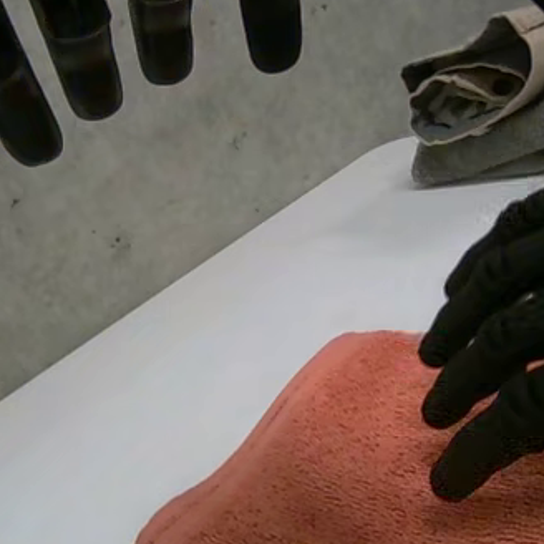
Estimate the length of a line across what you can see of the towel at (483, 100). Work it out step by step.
Actual size ~ 12.6 cm
Opposite edges: (476, 38), (493, 178)
Size in the image = sqrt((493 - 476)**2 + (178 - 38)**2) = 141 px
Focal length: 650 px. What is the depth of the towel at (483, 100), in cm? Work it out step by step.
Depth = focal length * actual size / size in the image = 650 * 12.6 / 141 = 58.1 cm
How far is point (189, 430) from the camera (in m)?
0.427
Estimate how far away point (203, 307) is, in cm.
64.3
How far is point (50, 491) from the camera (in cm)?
43.5
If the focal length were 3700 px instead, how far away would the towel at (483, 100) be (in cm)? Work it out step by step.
Depth = focal length * actual size / size in the image = 3700 * 12.6 / 141 = 330.6 cm
